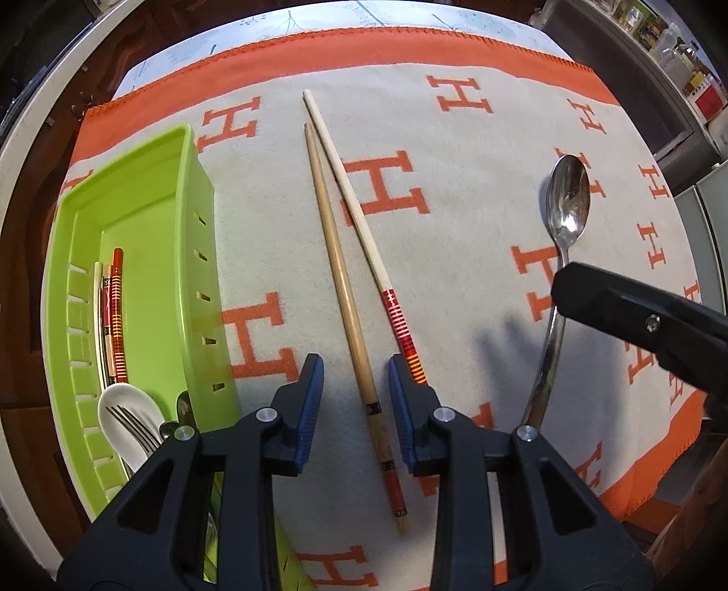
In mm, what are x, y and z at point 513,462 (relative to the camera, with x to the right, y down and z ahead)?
(42, 48, 56)

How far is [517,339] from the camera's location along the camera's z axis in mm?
132

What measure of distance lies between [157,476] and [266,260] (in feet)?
0.366

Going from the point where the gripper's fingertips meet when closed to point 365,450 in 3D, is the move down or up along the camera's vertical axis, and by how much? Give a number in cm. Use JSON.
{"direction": "down", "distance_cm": 4.5}

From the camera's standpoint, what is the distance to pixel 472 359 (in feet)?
0.424

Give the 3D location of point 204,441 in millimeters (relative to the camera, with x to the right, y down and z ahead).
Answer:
(-46, 47, 66)

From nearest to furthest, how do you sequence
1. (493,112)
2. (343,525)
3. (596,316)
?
(596,316), (343,525), (493,112)

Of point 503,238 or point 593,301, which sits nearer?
point 593,301

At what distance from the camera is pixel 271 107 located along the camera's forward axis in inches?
6.33

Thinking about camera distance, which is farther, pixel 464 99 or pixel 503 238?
pixel 464 99

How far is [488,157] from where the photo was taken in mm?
156

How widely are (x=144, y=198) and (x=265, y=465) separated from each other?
6.70 inches

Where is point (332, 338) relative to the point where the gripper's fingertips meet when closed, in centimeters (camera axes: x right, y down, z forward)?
(-1.1, -1.0, 0.0)

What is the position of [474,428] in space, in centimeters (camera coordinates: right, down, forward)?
(3.3, 4.1, 6.7)

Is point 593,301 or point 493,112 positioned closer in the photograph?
point 593,301

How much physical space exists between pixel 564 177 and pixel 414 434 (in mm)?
173

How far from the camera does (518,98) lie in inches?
6.84

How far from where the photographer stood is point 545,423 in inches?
4.75

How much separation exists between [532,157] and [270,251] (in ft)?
0.616

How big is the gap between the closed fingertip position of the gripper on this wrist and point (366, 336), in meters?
0.012

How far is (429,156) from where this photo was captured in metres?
0.153

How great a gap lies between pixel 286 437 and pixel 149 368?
0.363 ft

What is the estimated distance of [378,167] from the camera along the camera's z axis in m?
0.151

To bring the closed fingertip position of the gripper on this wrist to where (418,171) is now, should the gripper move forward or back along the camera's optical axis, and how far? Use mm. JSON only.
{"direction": "forward", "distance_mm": 20}

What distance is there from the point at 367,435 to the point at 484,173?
16.3 centimetres

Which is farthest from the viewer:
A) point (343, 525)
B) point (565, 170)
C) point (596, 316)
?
point (565, 170)

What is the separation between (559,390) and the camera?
12.5 centimetres
